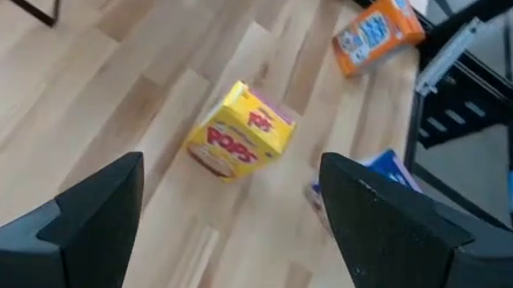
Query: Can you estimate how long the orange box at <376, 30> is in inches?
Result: 5.1 in.
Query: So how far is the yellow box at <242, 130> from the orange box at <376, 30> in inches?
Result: 12.8 in.
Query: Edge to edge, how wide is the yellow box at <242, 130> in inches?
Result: 3.0 in.
